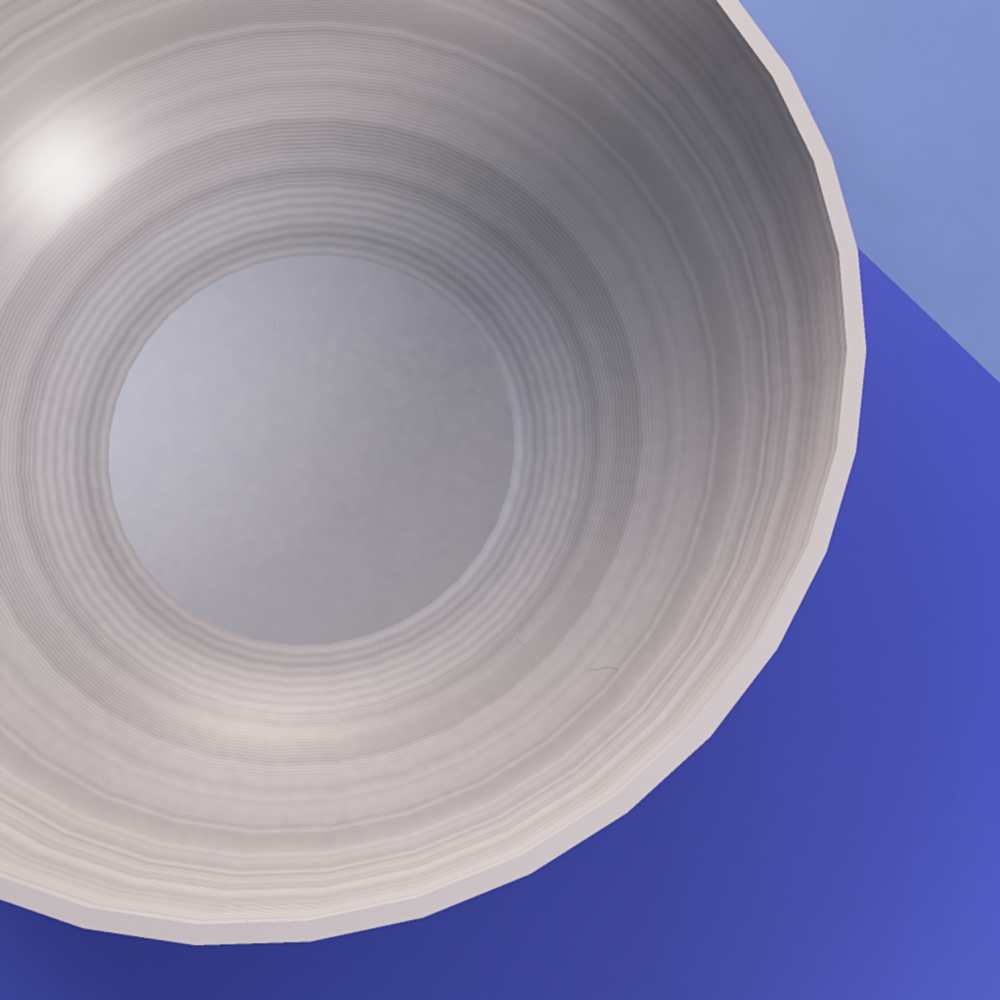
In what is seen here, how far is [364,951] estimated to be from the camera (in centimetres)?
34.6

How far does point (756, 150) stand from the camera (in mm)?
325

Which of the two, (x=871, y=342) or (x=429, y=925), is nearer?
(x=429, y=925)

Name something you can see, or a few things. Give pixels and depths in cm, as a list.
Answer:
- bowl [393,438]: 36.7 cm

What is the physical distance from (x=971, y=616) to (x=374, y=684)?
0.114 meters

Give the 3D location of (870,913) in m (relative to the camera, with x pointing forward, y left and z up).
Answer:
(0.344, -0.068, -0.076)

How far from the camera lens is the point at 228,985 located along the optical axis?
0.345 m

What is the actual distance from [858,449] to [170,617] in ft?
0.449

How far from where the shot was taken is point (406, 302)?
0.375 metres

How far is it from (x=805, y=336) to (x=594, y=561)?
6.1 cm

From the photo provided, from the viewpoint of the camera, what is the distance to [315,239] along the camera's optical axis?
0.378 meters

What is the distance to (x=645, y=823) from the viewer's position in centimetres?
35.0

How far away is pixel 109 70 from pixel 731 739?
0.174m

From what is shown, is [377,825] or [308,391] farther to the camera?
[308,391]

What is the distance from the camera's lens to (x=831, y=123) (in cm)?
73.8

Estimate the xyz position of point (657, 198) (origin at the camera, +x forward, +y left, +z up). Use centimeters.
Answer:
(35.0, -2.9, 5.6)

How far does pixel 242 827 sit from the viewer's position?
1.063ft

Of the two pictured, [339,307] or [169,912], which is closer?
[169,912]
